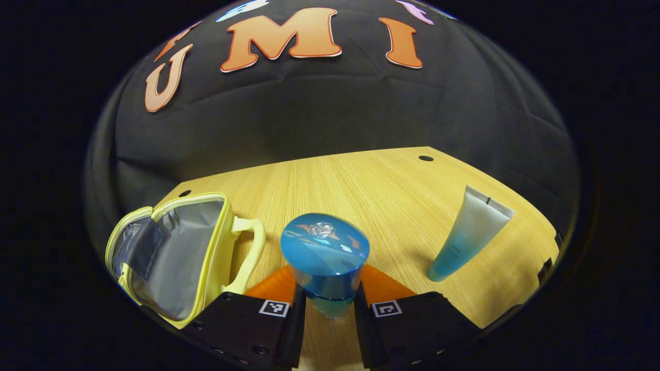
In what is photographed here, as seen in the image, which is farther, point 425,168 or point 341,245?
point 425,168

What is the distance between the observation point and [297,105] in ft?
1.45

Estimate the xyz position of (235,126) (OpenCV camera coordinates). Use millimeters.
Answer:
(-304, -230, 440)

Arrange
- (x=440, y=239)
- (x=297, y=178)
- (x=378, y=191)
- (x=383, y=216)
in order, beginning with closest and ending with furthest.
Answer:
(x=440, y=239), (x=383, y=216), (x=378, y=191), (x=297, y=178)

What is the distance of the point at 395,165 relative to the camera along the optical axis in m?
0.46

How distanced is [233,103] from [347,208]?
0.49 meters

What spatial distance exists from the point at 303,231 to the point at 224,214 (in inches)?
7.37

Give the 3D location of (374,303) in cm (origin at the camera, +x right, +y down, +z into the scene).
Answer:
(2.4, 7.0, 6.6)

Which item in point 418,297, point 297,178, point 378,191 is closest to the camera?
point 418,297

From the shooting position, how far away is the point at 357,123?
1.688 ft

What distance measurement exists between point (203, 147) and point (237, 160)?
0.15 meters

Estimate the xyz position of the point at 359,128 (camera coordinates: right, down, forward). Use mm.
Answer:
(104, -237, 525)

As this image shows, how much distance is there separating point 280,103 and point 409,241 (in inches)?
20.29

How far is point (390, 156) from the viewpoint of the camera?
1.740ft

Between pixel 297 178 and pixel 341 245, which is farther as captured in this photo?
pixel 297 178

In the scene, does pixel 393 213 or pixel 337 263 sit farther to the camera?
pixel 393 213

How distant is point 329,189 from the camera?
14.62 inches

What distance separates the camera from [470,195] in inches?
4.01

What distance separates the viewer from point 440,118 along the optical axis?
53.2 cm

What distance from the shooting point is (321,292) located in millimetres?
78

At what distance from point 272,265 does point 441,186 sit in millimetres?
406

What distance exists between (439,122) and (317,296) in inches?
30.72

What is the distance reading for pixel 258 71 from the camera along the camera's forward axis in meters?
0.34
